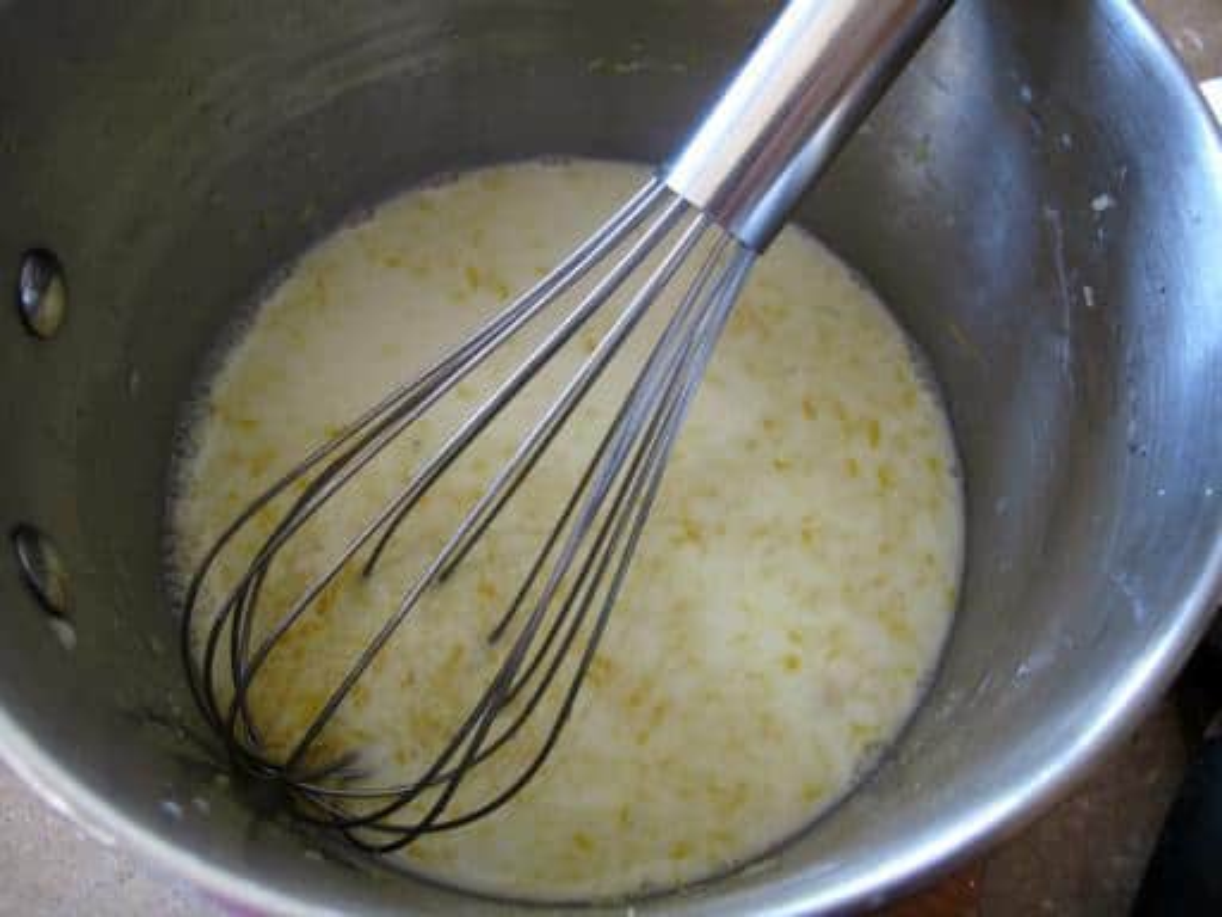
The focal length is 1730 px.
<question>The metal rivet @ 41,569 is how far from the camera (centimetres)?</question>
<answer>roughly 27.2 cm</answer>
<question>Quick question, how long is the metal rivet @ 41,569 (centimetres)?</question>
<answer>roughly 1.6 cm</answer>
